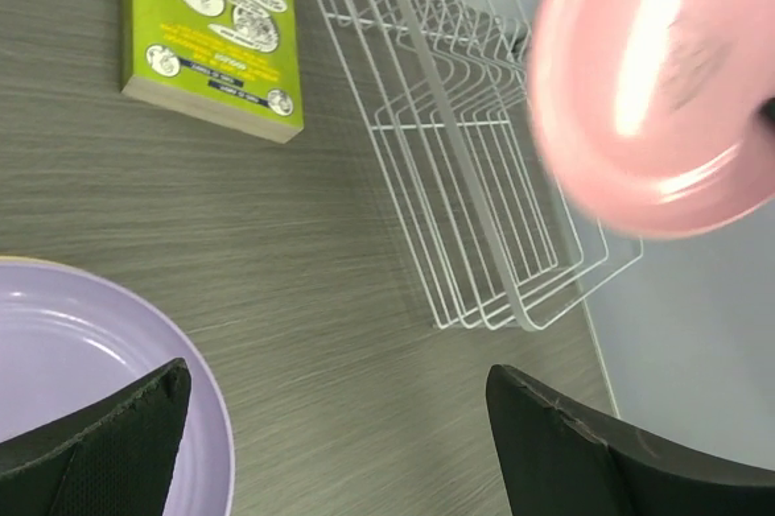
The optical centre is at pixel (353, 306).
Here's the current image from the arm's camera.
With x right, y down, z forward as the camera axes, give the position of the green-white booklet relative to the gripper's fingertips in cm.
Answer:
(-9.9, -19.9, 21.7)
